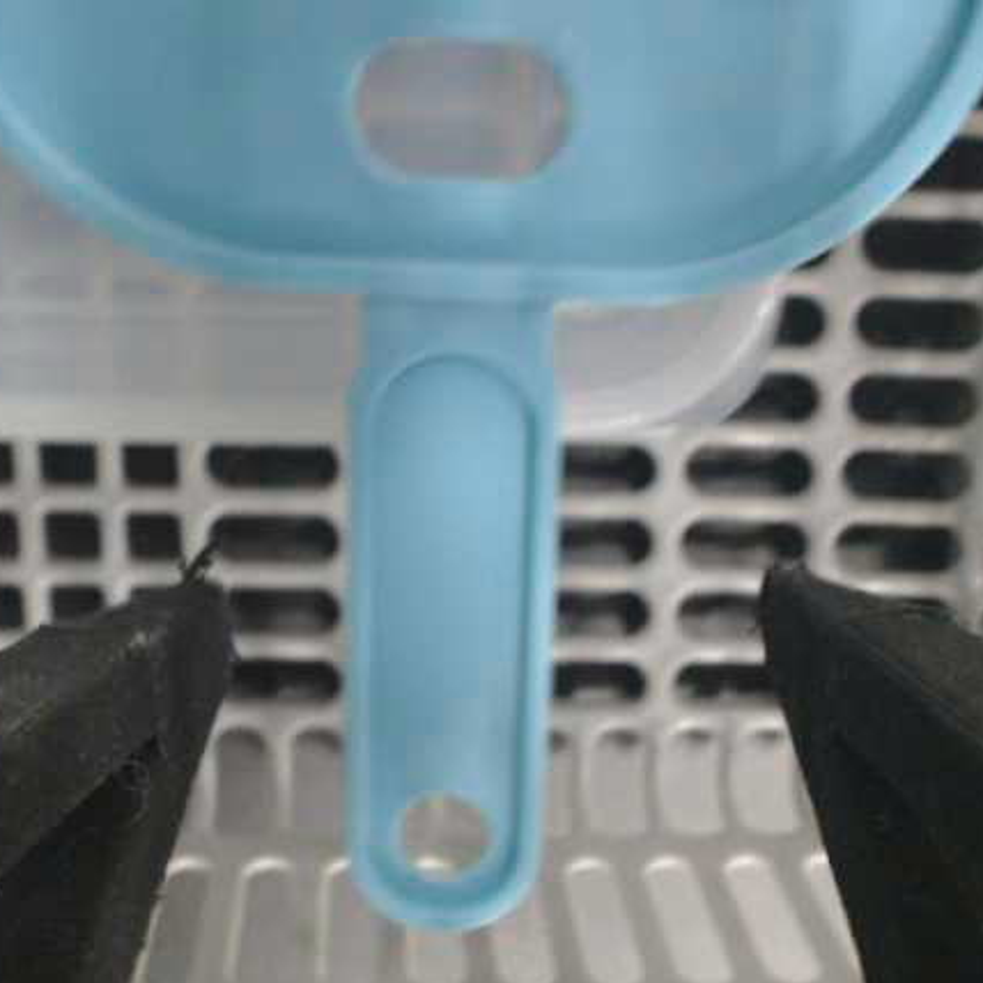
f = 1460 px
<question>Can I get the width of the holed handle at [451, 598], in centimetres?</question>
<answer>It's about 2.5 centimetres across.</answer>
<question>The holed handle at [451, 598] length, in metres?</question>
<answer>About 0.079 metres.</answer>
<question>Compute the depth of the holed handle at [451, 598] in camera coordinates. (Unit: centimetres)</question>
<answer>It's 17.7 centimetres away.</answer>
